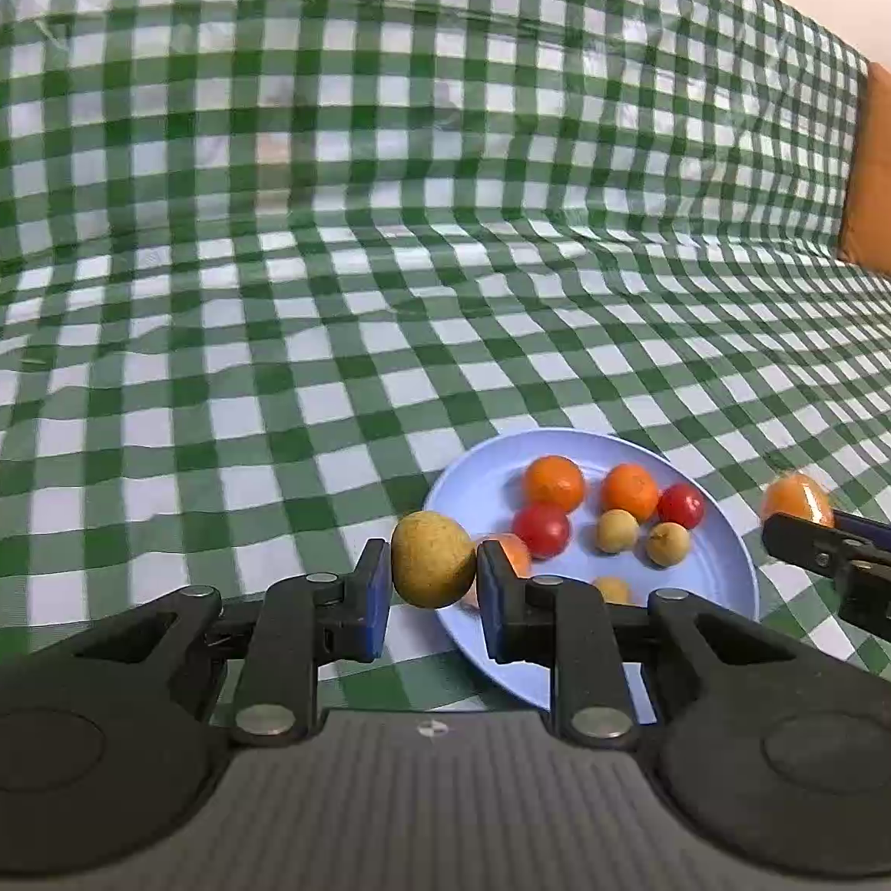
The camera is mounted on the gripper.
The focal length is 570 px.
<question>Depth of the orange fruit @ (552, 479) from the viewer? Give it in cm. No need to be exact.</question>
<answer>33</answer>
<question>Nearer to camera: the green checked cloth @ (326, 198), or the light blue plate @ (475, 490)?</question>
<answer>light blue plate</answer>
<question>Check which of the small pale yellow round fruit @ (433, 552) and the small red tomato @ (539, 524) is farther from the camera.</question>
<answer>small red tomato</answer>
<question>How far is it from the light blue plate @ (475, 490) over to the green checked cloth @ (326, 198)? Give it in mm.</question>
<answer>371</answer>
